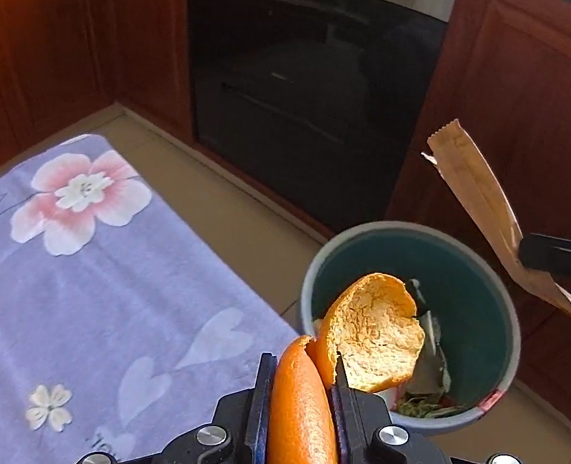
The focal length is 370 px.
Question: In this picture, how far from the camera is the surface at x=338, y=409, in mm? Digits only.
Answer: 85

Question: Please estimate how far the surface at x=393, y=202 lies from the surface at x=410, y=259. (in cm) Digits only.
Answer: 25.7

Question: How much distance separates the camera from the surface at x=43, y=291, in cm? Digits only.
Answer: 25.8

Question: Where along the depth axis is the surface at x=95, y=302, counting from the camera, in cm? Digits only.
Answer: 25.7

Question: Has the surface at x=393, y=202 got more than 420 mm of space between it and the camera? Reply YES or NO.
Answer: YES.

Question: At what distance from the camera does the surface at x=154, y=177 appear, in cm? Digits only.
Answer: 107.1

